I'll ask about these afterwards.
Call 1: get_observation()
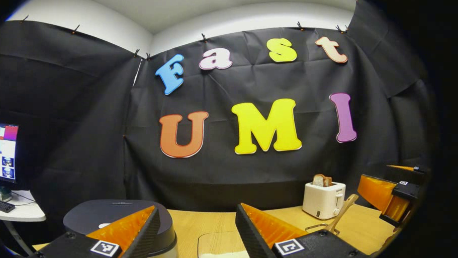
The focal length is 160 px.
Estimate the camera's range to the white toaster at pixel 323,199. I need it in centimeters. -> 48.2 cm
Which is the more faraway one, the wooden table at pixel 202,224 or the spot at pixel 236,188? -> the spot at pixel 236,188
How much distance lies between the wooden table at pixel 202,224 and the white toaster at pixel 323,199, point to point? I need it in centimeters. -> 50.9 cm
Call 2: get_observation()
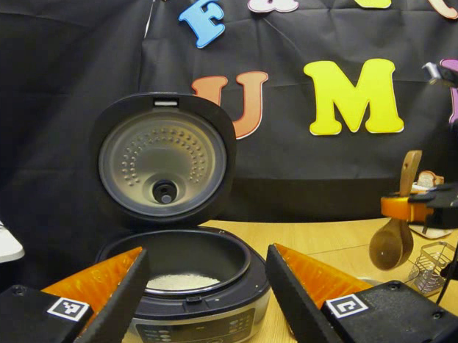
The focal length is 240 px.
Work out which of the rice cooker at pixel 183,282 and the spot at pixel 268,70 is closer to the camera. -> the rice cooker at pixel 183,282
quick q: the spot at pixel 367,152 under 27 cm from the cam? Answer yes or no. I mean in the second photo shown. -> no
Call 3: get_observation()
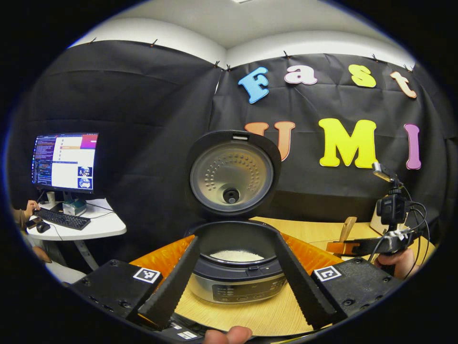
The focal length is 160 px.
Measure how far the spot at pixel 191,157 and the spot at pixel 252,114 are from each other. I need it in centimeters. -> 77.0 cm
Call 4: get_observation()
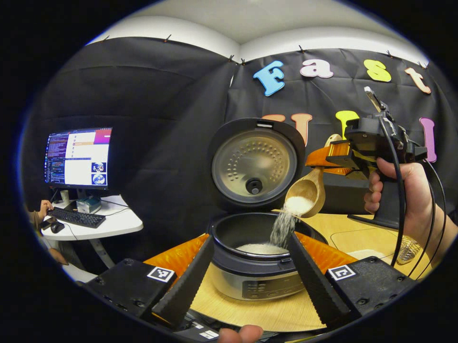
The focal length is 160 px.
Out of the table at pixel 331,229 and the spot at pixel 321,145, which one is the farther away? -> the spot at pixel 321,145
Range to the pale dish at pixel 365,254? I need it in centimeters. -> 25.0 cm
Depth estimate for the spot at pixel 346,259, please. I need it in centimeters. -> 6.2 cm
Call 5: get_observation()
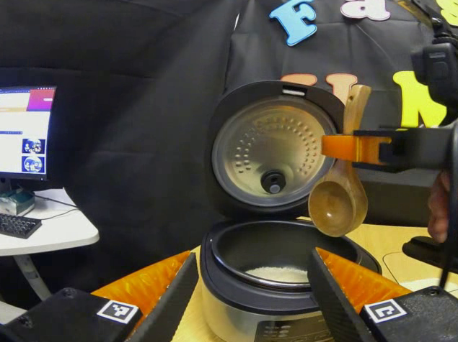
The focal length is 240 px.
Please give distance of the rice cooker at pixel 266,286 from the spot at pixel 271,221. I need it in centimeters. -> 19.1 cm
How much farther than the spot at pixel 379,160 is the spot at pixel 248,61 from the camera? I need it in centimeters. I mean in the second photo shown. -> 14.9 cm
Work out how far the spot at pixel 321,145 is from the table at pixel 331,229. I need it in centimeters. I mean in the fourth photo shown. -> 46.6 cm
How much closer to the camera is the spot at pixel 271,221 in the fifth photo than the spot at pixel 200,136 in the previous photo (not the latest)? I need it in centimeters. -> 59.2 cm
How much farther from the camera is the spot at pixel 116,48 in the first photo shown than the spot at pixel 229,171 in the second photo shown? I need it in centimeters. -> 53.3 cm
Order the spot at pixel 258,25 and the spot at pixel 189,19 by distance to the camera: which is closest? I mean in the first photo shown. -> the spot at pixel 258,25
